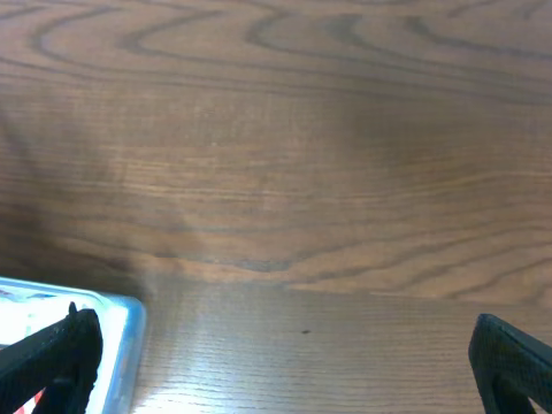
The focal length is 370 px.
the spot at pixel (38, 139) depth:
38.4 centimeters
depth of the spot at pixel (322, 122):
36.4 centimeters
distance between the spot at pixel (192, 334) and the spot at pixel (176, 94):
23.4 centimeters
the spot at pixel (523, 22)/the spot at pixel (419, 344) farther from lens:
the spot at pixel (523, 22)
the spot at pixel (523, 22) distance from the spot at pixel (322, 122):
23.2 centimeters
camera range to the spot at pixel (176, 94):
38.2 centimeters
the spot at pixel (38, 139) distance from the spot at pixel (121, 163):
9.4 centimeters
